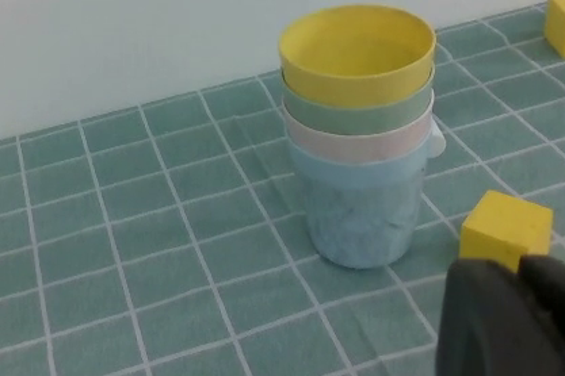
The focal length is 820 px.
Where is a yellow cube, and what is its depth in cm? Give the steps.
Pixel: (507, 227)
Edges: (465, 221), (549, 242)
Apparent size = sqrt((549 - 465)**2 + (242 - 221)**2) = 87 px
Physical size ~ 4.4 cm
Depth = focal length * physical size / apparent size = 820 * 4.4 / 87 = 41.5 cm
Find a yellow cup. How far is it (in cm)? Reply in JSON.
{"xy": [347, 56], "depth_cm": 46.3}
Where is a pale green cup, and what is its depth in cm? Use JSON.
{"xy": [377, 119], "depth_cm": 40.6}
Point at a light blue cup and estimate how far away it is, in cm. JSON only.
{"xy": [362, 207], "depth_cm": 43.9}
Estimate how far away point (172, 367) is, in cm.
43.3
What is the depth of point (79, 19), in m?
0.616
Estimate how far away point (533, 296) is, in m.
0.100
